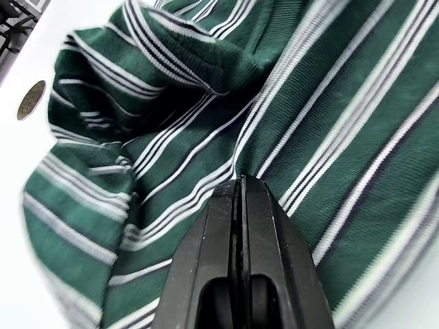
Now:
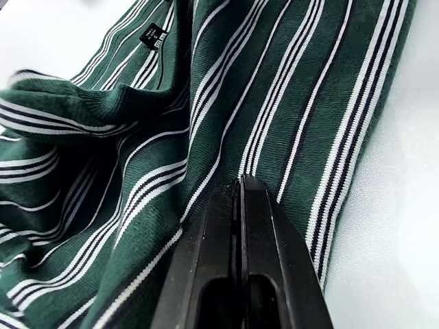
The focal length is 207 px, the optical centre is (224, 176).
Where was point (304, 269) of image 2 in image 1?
on the gripper
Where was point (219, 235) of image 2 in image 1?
on the gripper
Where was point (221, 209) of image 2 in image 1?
on the gripper
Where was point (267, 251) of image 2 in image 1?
on the gripper
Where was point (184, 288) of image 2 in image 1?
on the gripper
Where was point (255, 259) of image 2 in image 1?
on the gripper
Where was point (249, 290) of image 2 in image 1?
on the gripper
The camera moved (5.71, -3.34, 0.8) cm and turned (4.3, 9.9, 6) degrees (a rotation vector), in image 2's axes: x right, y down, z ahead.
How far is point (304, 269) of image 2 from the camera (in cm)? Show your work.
Same point in image 1: it moves with the camera, so can't triangulate
Depth ≈ 5.4 cm
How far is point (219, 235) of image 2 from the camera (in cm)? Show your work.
Same point in image 1: it moves with the camera, so can't triangulate
Depth ≈ 6.2 cm
